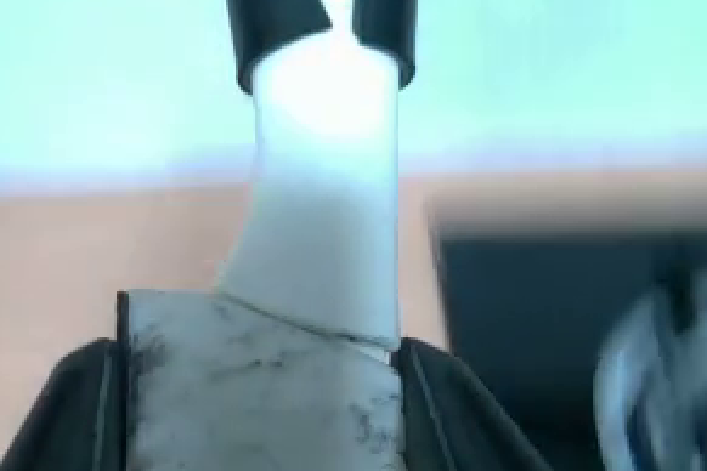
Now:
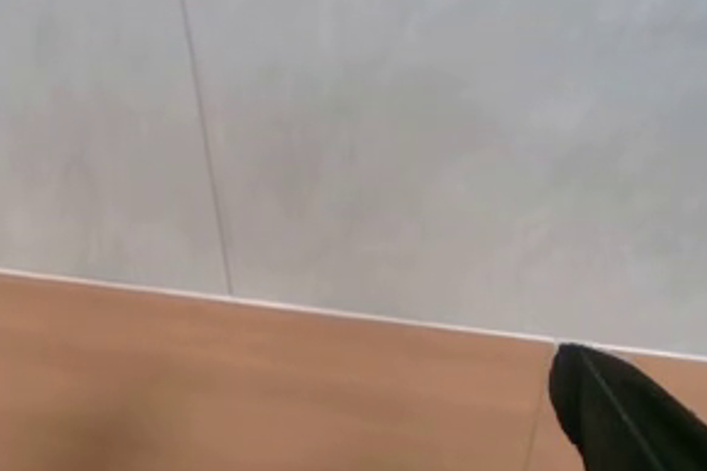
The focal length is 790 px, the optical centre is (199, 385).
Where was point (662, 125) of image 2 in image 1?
out of view
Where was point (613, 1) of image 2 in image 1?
out of view
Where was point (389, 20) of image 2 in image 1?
out of view
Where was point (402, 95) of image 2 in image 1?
out of view
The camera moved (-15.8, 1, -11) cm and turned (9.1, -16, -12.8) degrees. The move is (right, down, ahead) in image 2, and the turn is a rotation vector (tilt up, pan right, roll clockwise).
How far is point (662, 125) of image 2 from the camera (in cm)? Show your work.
Same point in image 1: out of view, so can't triangulate
Estimated depth ~ 53.2 cm
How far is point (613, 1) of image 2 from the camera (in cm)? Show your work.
Same point in image 1: out of view, so can't triangulate
Estimated depth ~ 49.8 cm
